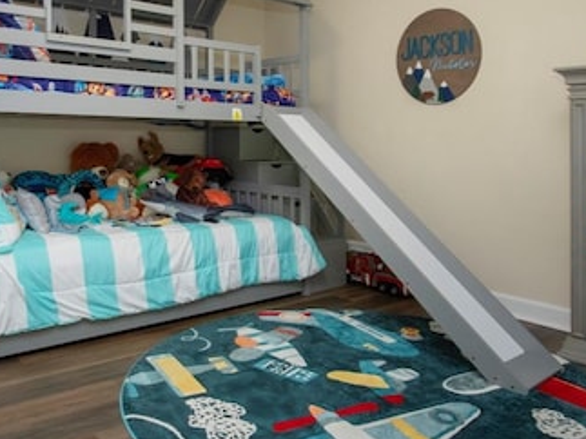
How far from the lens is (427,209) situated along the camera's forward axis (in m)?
4.24

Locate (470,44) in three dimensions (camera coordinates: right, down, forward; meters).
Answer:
(1.13, -1.14, 3.86)

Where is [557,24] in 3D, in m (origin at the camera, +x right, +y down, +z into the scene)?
(1.52, -1.14, 3.51)

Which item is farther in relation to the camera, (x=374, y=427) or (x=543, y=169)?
(x=543, y=169)

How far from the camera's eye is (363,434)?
2.22 meters

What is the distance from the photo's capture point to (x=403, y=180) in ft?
14.3

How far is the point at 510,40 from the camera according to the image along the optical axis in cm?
370

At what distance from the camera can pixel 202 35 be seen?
4.81 m

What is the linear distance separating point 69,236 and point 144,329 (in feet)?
2.28

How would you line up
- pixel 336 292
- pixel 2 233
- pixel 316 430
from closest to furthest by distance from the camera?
1. pixel 316 430
2. pixel 2 233
3. pixel 336 292

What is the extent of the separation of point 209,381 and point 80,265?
2.96 ft

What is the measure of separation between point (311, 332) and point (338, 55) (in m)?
2.38

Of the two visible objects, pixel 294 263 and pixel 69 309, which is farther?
pixel 294 263

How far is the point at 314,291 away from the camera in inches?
164

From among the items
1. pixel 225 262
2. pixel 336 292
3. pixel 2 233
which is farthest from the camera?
pixel 336 292

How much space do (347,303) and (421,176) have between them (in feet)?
3.50

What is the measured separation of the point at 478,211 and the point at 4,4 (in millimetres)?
3091

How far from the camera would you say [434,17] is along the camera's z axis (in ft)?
13.1

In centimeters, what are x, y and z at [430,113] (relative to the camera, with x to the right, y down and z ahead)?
(94, -74, 414)

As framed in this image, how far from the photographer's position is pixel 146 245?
313 cm

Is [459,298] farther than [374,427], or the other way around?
[459,298]

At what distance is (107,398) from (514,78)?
2964 millimetres

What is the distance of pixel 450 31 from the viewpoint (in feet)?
12.9
